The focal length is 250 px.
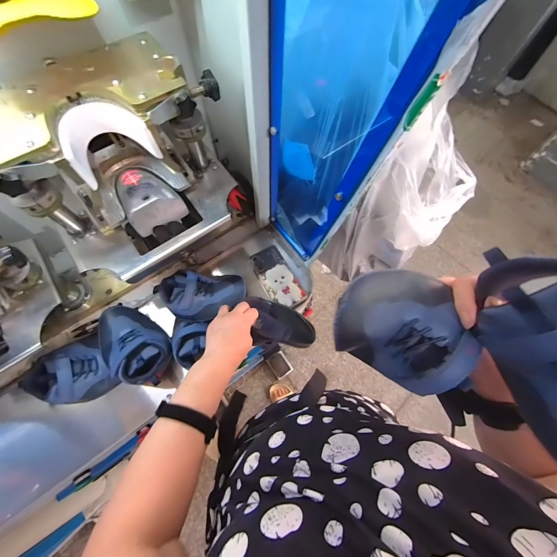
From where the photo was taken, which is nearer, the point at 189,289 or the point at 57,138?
the point at 57,138

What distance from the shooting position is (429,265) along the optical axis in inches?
63.08

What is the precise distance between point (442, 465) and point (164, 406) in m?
0.33

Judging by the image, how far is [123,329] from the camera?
53.8 cm

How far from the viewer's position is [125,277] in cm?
42.4

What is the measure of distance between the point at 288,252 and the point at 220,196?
0.809 feet

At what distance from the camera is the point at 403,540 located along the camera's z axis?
17.5 cm

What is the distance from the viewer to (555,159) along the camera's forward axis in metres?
1.85

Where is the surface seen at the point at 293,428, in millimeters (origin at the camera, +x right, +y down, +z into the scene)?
(19, 187, 317)

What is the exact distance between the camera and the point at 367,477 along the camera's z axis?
22.2cm

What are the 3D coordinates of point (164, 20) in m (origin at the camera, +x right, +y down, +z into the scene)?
(-0.194, -0.440, 0.435)

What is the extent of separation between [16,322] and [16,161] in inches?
11.60

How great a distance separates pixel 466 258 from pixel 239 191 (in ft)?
5.29

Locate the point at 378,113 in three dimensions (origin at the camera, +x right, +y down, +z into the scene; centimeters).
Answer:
(9.4, -15.5, 24.0)

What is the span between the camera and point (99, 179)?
443 mm

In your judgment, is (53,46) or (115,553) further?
(53,46)

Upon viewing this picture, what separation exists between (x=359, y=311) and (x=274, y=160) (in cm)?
34.4

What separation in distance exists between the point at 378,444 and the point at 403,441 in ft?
0.08

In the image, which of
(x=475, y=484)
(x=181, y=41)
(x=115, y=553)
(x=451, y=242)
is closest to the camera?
(x=475, y=484)

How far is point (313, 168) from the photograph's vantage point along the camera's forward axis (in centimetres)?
37.8

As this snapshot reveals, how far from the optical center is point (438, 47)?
0.17 m

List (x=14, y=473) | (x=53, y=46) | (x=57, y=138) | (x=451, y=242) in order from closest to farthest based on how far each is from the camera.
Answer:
(x=57, y=138) < (x=53, y=46) < (x=14, y=473) < (x=451, y=242)

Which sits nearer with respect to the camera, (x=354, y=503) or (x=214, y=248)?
(x=354, y=503)
